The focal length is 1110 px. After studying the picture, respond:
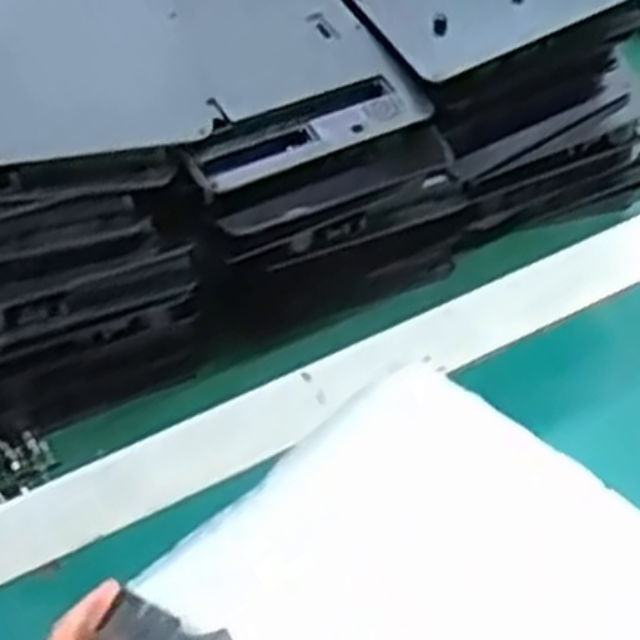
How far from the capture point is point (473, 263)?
1.963 ft

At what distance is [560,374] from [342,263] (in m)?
0.128

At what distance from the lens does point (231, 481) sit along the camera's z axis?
509mm

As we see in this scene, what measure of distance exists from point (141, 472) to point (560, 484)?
0.616ft

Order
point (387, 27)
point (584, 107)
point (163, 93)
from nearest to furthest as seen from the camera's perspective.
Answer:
point (163, 93), point (387, 27), point (584, 107)

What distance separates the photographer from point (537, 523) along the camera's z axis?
1.550 ft

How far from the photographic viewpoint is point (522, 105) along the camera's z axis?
0.544 m

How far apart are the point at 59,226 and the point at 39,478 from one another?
0.135 meters

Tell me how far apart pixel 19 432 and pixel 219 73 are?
19.8cm

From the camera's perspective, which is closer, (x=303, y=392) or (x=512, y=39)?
(x=512, y=39)

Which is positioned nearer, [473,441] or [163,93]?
[163,93]

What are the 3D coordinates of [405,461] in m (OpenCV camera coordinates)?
(0.039, 0.064, 0.495)

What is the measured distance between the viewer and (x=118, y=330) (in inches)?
20.28

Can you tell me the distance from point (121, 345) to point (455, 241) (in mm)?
182

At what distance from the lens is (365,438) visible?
0.506m

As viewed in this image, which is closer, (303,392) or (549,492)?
(549,492)

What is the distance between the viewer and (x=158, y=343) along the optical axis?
0.550 metres

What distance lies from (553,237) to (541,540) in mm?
203

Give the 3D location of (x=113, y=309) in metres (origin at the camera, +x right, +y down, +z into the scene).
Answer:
(-0.090, -0.004, 0.491)

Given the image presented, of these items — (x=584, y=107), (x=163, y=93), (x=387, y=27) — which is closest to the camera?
(x=163, y=93)

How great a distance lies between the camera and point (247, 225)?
0.460 m

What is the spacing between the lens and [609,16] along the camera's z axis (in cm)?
51.0

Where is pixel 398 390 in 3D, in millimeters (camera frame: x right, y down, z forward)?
(37, 34, 524)
